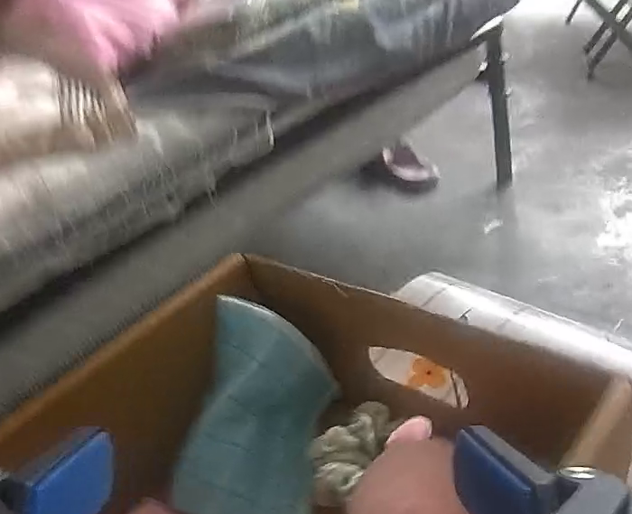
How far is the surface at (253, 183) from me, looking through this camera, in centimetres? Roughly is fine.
97 centimetres

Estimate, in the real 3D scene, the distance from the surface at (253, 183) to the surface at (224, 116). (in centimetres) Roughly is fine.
19 centimetres

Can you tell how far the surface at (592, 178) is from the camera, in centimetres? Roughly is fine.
143 centimetres

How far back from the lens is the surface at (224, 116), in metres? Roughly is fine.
0.80 metres

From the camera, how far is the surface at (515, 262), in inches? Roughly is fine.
49 inches

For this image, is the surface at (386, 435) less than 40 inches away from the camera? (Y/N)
Y

